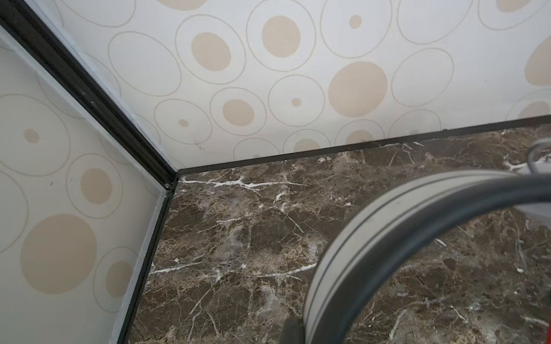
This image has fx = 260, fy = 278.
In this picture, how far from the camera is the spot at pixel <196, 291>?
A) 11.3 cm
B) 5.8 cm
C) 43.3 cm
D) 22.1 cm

C) 43.3 cm

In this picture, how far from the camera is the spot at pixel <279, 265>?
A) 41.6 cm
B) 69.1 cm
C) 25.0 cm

A) 41.6 cm

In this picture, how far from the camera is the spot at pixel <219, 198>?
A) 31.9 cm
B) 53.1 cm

B) 53.1 cm

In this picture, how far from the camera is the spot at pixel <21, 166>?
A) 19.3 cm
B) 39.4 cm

B) 39.4 cm

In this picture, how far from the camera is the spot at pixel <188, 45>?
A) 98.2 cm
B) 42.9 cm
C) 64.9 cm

B) 42.9 cm

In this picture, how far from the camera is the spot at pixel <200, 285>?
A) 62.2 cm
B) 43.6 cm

B) 43.6 cm

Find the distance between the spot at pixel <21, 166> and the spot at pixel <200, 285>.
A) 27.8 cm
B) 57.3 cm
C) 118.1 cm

A) 27.8 cm

